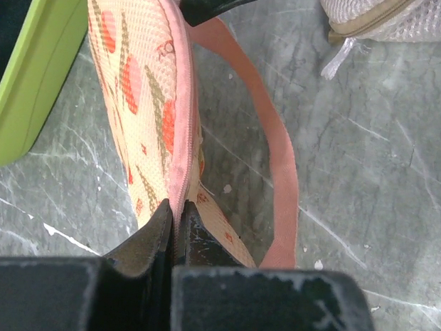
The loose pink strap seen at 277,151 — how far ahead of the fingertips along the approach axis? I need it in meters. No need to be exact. 0.09
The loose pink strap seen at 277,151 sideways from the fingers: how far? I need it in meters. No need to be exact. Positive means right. +0.07
